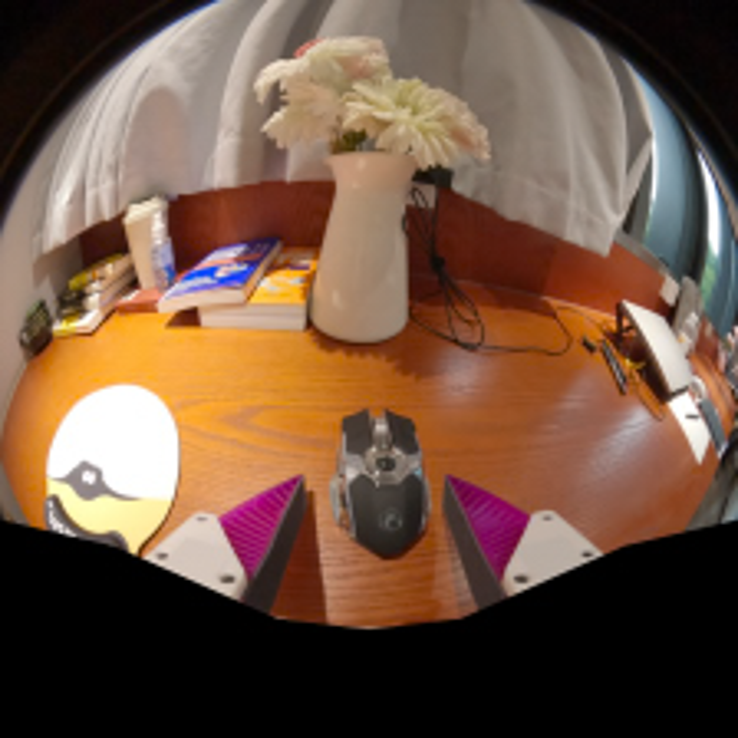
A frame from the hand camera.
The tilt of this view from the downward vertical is 49°.
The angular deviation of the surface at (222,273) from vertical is 84°.
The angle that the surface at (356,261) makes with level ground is 80°.
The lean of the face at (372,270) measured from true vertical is 9°.
